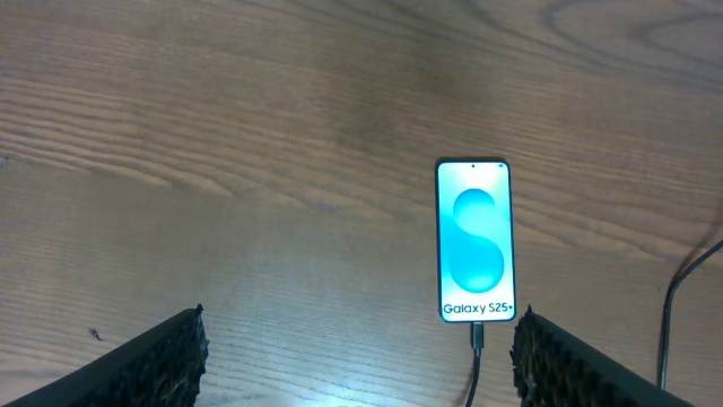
In reality, the phone is 2.9 inches wide.
Based on the photo, the length of the phone is estimated at 6.3 inches.
The depth of the phone is 14.2 inches.
